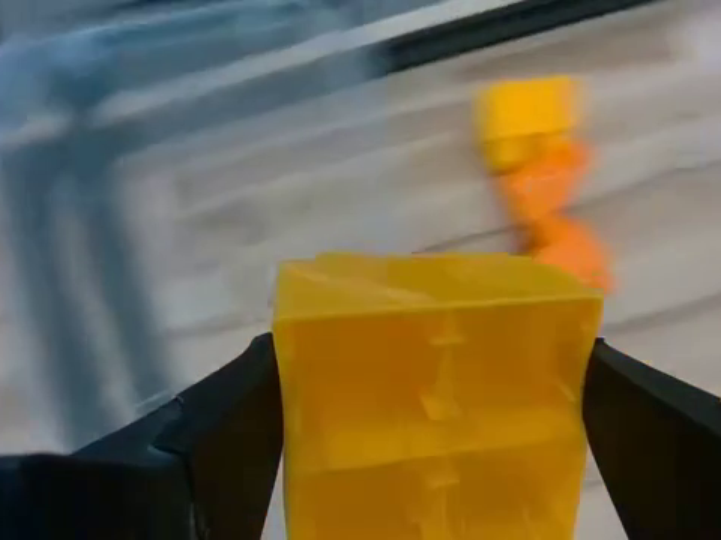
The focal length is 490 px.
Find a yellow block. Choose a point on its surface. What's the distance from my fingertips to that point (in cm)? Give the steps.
Where the fingertips would meet: at (436, 359), depth ~ 11.0 cm
Yellow block: at (433, 344), depth ~ 9.1 cm
Ahead = object depth - fingertip depth = 9.1 - 11.0 = -1.9 cm
Right of the fingertips ~ -0.2 cm
Down from the fingertips ~ -0.6 cm
Straight-line distance = sqrt(ahead**2 + right**2 + down**2) = sqrt((-1.9)**2 + (-0.2)**2 + (-0.6)**2) = 2.0 cm
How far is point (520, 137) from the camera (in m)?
0.343
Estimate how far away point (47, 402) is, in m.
0.381
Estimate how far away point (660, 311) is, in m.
0.377
